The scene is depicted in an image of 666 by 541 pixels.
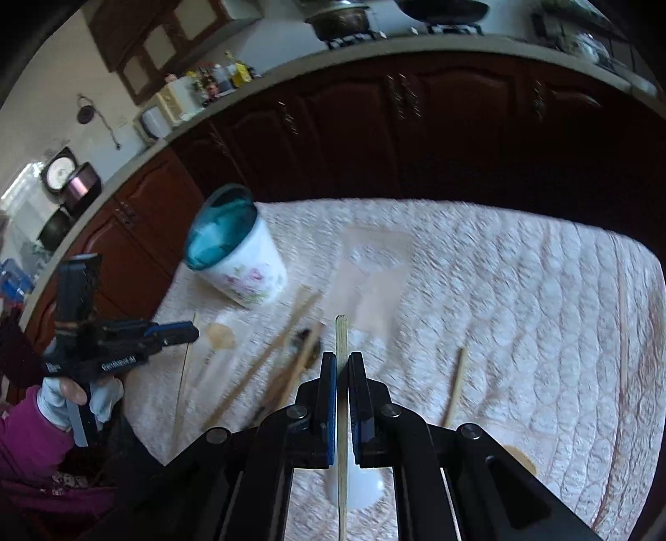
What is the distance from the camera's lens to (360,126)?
30.95 inches

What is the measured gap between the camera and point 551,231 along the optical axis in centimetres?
22.3

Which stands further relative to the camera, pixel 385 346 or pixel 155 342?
pixel 385 346

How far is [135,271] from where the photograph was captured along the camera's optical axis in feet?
3.392

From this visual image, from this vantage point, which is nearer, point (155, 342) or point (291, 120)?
point (155, 342)

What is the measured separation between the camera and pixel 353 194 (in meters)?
1.050

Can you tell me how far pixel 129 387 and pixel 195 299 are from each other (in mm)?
231

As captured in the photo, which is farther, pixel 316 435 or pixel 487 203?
pixel 487 203

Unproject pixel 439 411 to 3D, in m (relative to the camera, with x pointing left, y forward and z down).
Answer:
(-0.100, 0.198, 0.128)

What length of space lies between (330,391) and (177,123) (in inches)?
57.80

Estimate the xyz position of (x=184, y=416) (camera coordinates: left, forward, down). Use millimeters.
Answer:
(209, 272, 196)

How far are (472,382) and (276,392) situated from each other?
8.30 inches

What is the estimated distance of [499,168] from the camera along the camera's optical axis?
0.689 meters

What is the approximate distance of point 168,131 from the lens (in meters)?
1.134

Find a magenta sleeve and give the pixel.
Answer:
[29, 438]

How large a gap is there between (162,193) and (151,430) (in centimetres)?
125.7

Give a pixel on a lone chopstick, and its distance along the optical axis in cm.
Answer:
(455,387), 20.8 cm

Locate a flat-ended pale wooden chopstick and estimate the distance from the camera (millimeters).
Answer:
[341,332], 136 millimeters

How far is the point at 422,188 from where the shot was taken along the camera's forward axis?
89.8cm

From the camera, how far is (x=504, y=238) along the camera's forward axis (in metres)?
0.251
